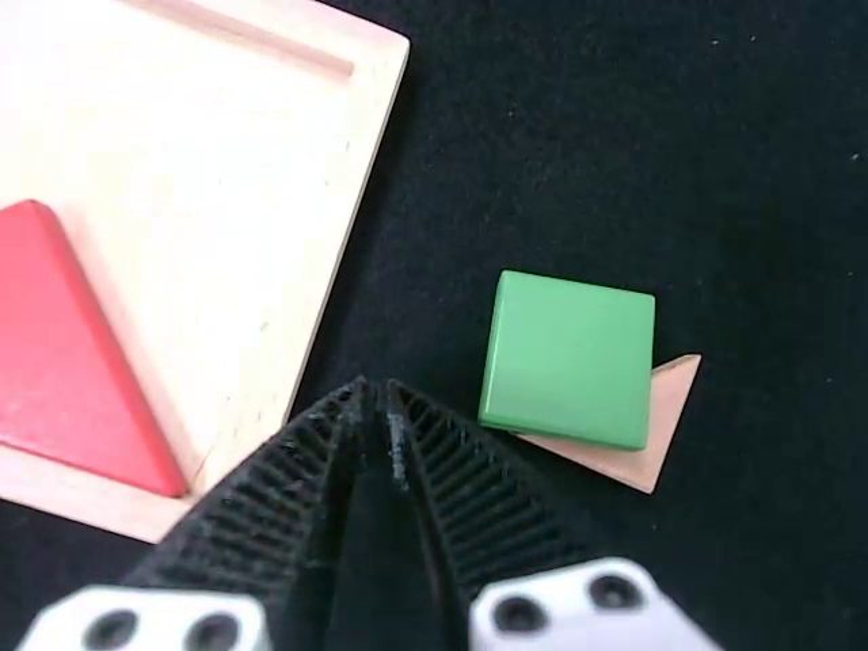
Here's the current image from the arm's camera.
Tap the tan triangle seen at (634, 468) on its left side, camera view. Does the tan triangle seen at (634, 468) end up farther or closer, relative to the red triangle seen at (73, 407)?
farther
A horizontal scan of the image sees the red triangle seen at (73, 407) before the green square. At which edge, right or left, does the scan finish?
right
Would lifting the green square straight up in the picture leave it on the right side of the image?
yes
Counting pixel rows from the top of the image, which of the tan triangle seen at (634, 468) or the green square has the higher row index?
the tan triangle
